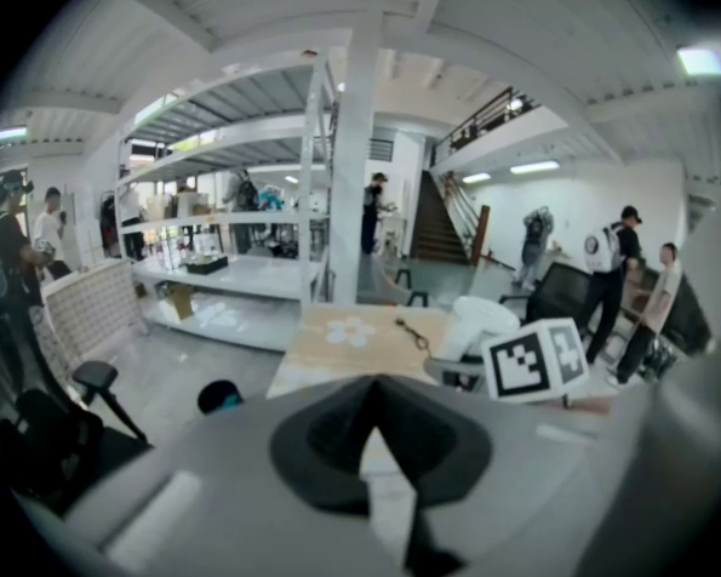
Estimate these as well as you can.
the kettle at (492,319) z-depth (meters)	0.27
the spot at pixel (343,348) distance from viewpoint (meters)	0.56
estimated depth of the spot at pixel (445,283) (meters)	2.49
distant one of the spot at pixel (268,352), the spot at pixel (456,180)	spot at pixel (456,180)
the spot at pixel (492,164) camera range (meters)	3.18
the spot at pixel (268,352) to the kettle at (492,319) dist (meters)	1.49
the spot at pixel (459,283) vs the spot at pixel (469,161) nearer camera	spot at pixel (459,283)
